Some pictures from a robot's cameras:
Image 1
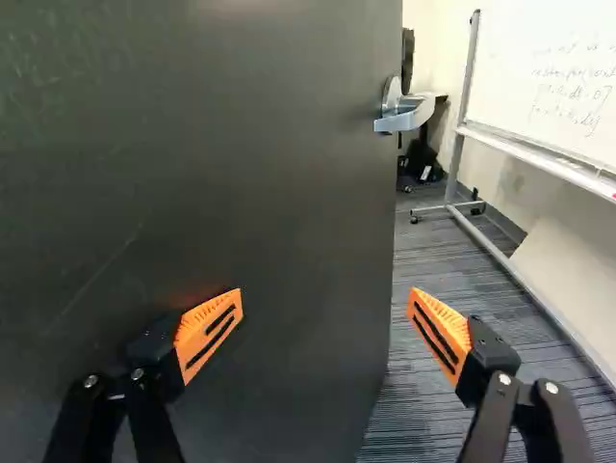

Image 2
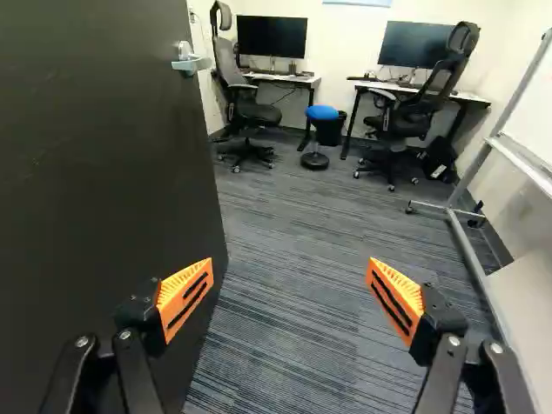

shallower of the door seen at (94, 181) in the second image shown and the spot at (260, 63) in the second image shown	The door seen at (94, 181) in the second image shown.
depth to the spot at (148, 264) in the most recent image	47.7 cm.
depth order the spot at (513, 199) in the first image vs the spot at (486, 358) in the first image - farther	The spot at (513, 199) in the first image.
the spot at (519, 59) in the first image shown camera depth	96.9 cm.
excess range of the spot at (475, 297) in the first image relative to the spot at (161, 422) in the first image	113.4 cm.
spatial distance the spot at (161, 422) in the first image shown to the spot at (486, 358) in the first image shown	14.1 cm.
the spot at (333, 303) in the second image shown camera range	108.9 cm.
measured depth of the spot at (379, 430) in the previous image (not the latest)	84.4 cm.
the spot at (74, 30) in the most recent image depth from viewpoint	29.1 cm.
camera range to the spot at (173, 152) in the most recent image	56.8 cm.
